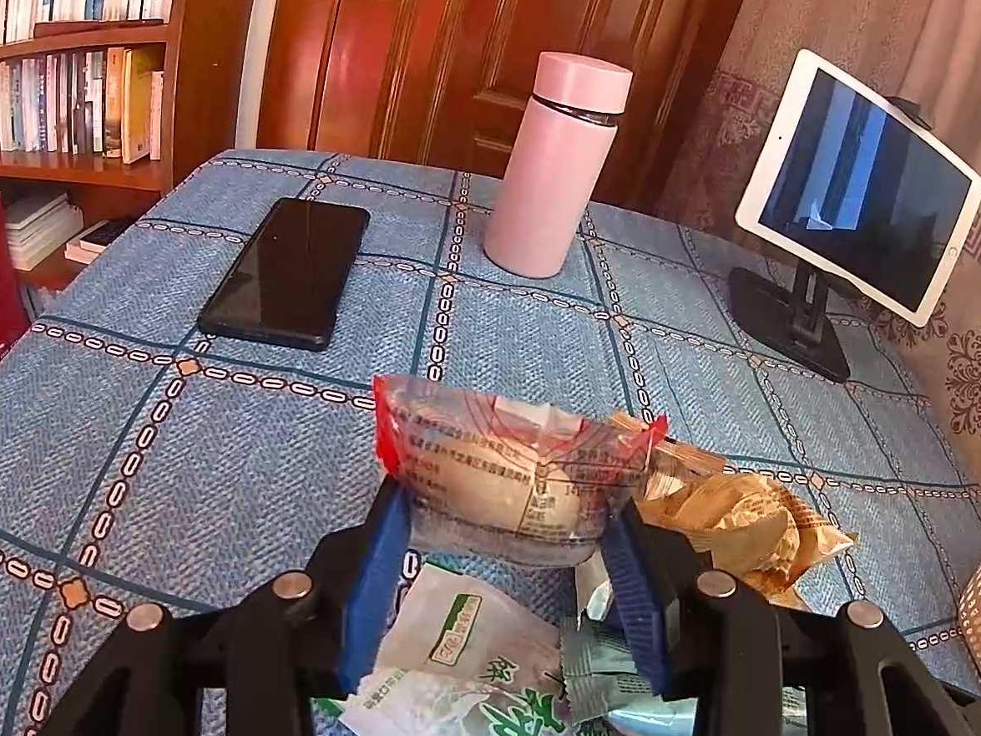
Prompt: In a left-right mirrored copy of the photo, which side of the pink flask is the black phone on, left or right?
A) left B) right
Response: B)

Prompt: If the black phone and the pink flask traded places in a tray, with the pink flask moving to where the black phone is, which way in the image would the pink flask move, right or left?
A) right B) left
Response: B)

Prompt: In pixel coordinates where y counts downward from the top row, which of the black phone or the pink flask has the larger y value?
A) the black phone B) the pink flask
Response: A)

